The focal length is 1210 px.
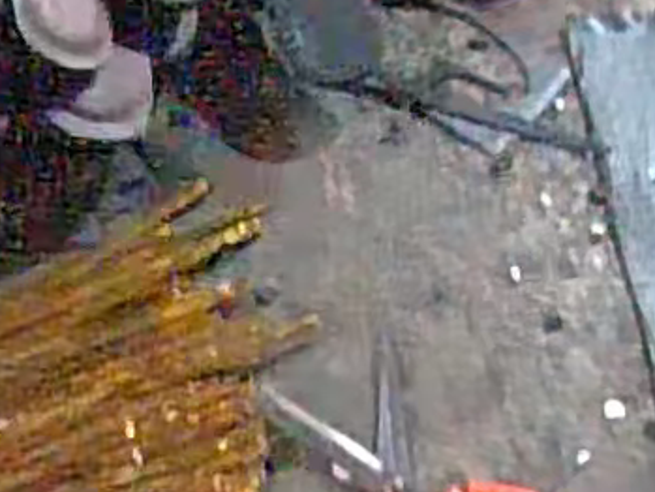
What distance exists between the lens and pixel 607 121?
2.623 feet

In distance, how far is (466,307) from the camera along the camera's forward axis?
71.0cm

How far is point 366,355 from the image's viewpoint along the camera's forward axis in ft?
2.25

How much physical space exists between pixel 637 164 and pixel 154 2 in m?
0.32

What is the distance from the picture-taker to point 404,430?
0.66 m

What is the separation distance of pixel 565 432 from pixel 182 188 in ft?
0.88

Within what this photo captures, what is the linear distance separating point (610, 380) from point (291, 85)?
27.7 cm

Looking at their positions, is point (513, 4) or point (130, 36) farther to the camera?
point (513, 4)

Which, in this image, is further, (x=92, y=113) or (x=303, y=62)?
(x=303, y=62)

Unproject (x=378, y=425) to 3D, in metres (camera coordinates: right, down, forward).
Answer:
(0.028, 0.098, 0.660)

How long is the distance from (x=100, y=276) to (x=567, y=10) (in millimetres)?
384

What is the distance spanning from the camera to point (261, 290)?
0.71 m

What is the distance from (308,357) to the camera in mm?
684

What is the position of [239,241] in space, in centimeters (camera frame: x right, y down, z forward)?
(-5.2, -0.3, 72.5)

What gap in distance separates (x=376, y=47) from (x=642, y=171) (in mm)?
196

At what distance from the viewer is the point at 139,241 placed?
713mm

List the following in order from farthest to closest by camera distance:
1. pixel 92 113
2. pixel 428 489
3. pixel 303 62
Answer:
1. pixel 303 62
2. pixel 92 113
3. pixel 428 489

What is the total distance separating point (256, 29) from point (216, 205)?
133 millimetres

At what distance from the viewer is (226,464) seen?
0.65 meters

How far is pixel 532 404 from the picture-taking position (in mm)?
672

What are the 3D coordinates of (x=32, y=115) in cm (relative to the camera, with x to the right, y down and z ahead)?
(-16.7, -7.4, 69.6)

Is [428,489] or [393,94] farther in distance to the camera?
[393,94]

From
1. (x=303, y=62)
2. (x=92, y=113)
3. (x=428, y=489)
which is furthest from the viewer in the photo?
(x=303, y=62)
